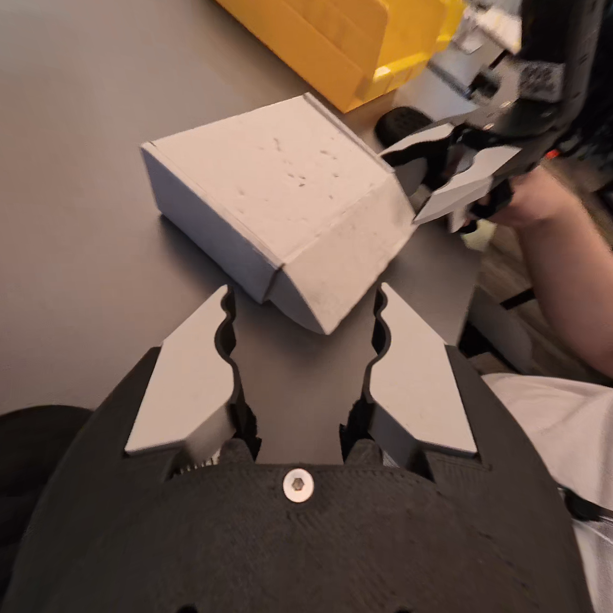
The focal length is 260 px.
So which is further, pixel <201, 347> or the yellow bin @ <331, 43>?
=> the yellow bin @ <331, 43>
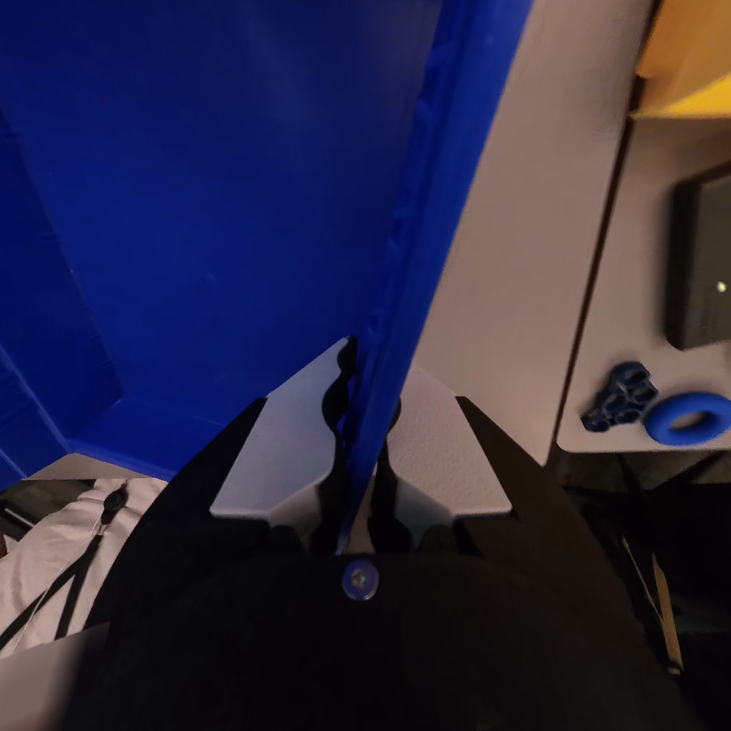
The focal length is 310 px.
So which is further, the light table @ <514, 237> or the yellow bin @ <692, 79>?
=> the light table
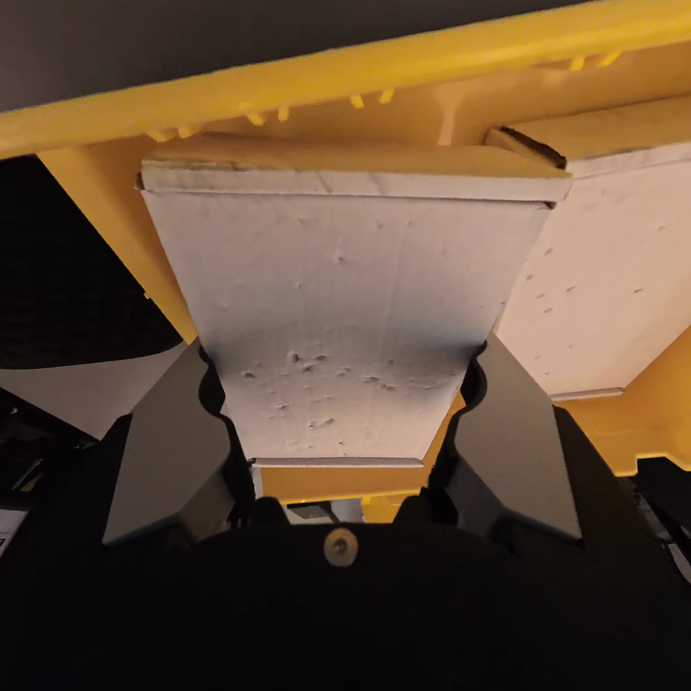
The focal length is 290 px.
So which is further, the closed white mailer box @ <344, 284> or the yellow bin @ <299, 86>?
=> the closed white mailer box
